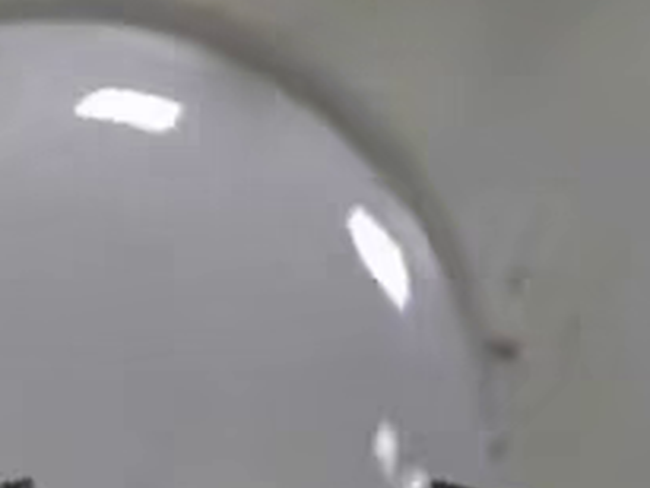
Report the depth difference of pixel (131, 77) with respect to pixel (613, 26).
-6.8 cm
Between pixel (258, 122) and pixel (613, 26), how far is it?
15.4 cm
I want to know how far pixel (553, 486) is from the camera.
41.5 cm
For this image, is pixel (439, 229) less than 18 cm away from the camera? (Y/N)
N
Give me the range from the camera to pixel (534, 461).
41.2 cm
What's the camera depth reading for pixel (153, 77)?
36.8 cm
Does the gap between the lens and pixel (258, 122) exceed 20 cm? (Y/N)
Y
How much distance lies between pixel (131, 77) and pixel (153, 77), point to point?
0.8 cm
